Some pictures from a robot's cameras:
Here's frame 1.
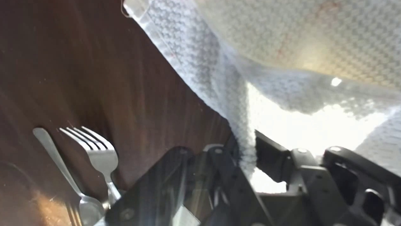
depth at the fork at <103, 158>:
0.22 m
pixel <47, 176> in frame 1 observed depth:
0.24 m
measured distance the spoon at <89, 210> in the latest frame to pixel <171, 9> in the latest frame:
0.23 m
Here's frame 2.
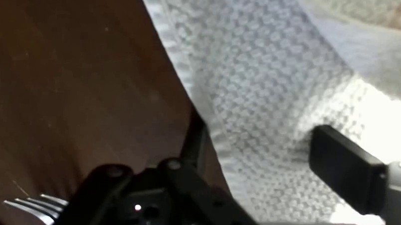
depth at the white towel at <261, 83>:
0.15 m
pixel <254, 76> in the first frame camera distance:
0.15 m
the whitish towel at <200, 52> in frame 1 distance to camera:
0.15 m
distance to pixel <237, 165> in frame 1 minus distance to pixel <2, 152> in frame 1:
-0.12 m
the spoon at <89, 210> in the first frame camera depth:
0.26 m
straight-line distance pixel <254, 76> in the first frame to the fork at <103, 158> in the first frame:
0.16 m
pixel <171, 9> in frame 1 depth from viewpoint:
0.14 m
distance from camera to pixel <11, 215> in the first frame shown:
0.28 m
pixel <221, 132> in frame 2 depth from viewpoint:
0.16 m
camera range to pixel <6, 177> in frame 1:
0.25 m
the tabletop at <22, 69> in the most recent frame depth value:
0.15 m
